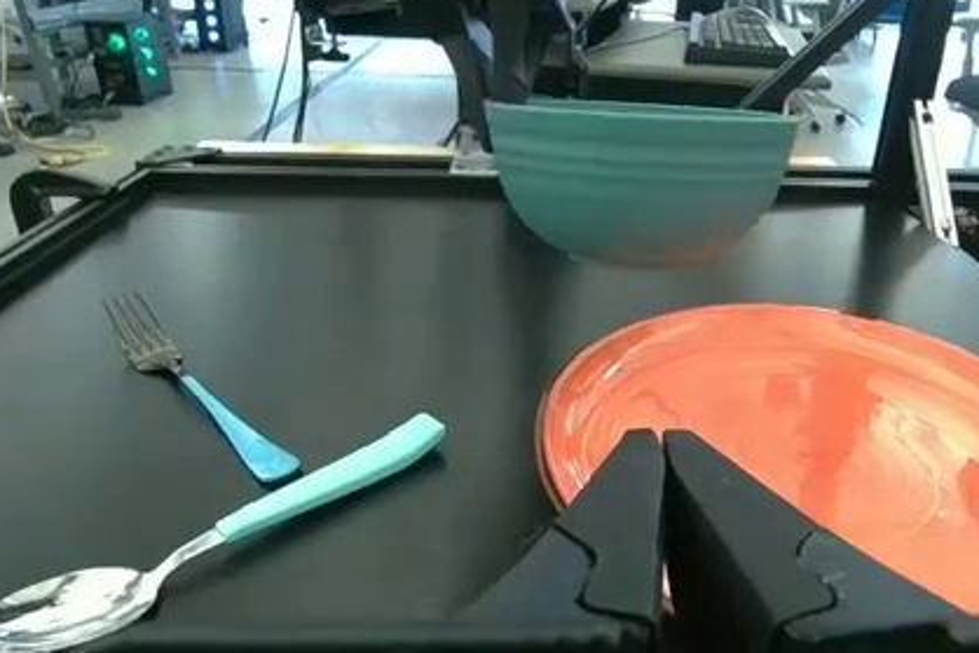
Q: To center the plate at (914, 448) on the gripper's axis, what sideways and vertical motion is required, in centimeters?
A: Right: 14.7 centimeters, down: 12.6 centimeters.
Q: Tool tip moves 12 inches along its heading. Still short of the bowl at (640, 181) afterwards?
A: No.
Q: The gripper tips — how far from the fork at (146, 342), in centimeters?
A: 45.0 centimeters.
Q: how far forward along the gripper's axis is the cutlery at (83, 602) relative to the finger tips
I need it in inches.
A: 5.0 inches.
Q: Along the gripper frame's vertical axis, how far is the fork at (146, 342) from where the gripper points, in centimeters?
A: Down: 10.5 centimeters.
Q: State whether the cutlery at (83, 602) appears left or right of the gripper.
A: Left.
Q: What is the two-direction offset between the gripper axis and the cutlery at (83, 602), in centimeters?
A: Left: 19.8 centimeters, down: 13.0 centimeters.
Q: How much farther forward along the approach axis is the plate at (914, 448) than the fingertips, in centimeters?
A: 23.9 centimeters.
